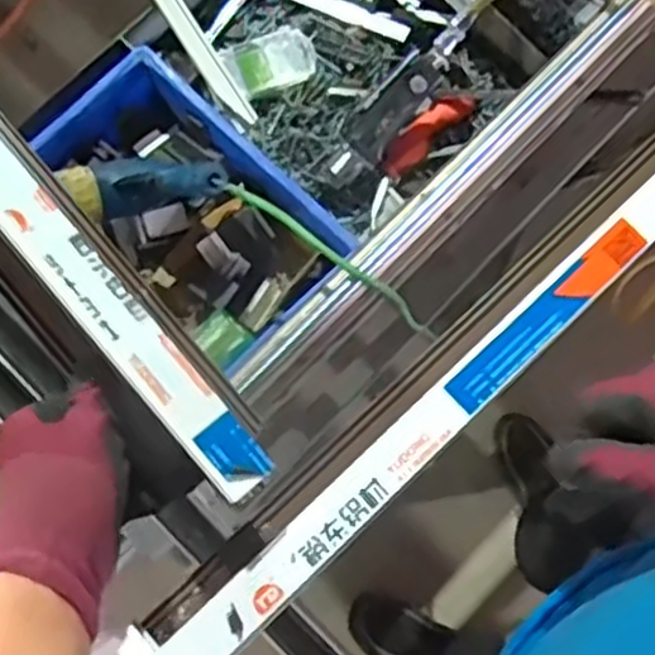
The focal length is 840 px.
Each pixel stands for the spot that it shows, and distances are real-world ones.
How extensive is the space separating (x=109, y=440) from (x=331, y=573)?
103.0 cm

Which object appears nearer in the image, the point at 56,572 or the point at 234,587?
the point at 56,572

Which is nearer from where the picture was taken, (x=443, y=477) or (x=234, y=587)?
(x=234, y=587)

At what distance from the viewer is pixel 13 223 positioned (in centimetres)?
45.2

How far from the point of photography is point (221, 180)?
2.693ft

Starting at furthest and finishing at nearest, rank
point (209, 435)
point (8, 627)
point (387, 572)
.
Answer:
point (387, 572) → point (209, 435) → point (8, 627)

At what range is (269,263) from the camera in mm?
928

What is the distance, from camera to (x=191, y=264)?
3.057 ft

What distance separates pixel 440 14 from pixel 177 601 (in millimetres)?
830

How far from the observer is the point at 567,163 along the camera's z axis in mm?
1816

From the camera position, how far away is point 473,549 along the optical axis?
145.4cm

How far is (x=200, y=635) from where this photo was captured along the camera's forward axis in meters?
0.45

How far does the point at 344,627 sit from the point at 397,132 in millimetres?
826

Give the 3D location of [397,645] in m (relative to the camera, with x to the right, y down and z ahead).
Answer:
(0.111, 0.501, 1.309)

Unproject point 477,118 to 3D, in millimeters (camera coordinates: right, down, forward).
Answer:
(185, -258, 1051)

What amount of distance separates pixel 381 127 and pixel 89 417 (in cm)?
62.1

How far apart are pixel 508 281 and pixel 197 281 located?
427mm

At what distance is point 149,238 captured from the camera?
932 millimetres

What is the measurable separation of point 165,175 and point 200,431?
0.47 metres

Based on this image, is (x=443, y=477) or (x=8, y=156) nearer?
(x=8, y=156)

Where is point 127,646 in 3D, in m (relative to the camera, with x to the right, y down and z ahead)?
(-0.109, 0.174, 0.453)

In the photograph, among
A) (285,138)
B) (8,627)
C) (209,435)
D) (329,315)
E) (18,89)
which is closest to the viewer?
(8,627)

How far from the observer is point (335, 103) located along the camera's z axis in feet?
3.44
